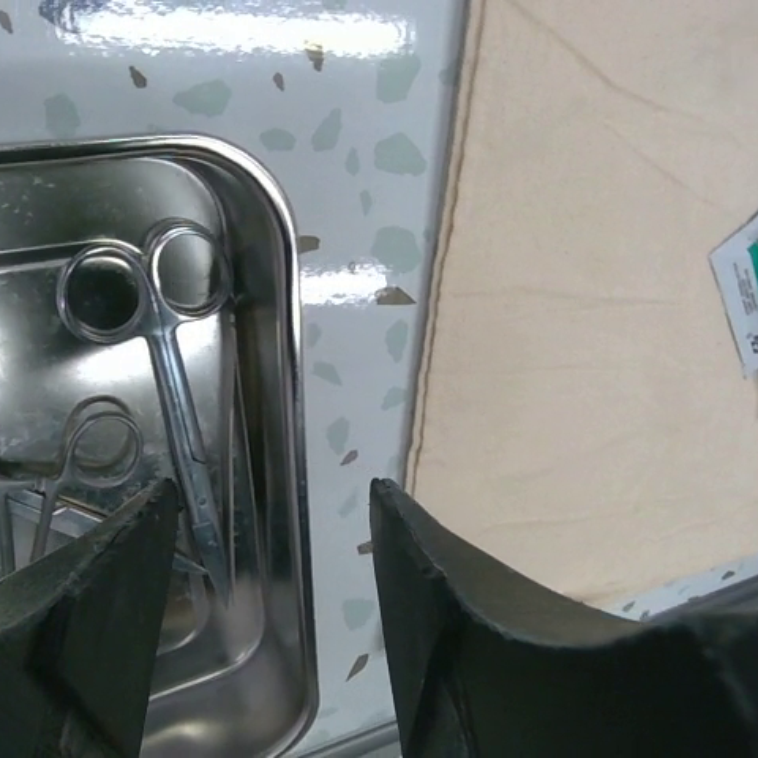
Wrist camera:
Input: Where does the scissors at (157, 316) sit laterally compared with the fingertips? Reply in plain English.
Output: For the fingers to line up with the scissors at (157, 316), the hand should shift 4.0 cm left.
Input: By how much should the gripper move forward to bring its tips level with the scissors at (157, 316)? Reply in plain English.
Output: Ignoring sideways offset, the scissors at (157, 316) are ahead of the fingertips along the gripper's pointing direction by 6.7 cm.
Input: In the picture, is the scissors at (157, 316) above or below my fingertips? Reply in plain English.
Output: The scissors at (157, 316) appears above the fingertips in the picture.
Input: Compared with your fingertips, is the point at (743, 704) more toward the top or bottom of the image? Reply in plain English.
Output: The point at (743, 704) is nearer the bottom of the image than the fingertips.
